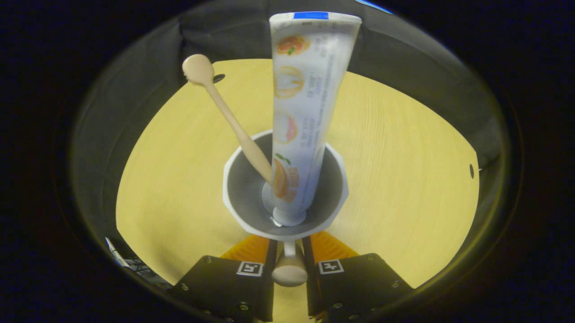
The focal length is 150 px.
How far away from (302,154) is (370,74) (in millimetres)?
487

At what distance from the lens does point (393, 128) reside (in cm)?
23.6

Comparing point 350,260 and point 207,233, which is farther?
point 207,233

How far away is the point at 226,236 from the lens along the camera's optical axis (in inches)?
7.40

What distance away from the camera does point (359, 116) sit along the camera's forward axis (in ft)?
0.820

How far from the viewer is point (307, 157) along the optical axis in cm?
6.6

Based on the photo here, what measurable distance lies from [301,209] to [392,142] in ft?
0.825

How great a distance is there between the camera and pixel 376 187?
7.90 inches

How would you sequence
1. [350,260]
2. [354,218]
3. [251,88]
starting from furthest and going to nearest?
[251,88] → [354,218] → [350,260]

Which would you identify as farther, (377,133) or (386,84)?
(386,84)

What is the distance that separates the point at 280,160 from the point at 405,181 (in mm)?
255

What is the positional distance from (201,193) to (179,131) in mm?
201

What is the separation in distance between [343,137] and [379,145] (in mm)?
73

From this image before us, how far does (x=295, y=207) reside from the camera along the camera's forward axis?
89 millimetres

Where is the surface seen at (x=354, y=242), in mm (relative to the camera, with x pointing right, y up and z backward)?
(101, -134, -174)

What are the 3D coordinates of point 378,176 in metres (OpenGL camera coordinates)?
(0.151, -0.023, -0.206)

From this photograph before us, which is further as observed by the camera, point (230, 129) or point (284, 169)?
point (230, 129)

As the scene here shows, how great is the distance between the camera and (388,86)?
11.22 inches

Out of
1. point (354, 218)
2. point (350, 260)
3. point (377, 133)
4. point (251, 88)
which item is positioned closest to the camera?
point (350, 260)

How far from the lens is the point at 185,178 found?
0.227 meters

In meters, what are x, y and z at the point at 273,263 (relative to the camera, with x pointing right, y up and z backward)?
(-0.010, -0.076, -0.075)

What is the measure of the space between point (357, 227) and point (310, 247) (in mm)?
134

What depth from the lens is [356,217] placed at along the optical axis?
18.9 centimetres
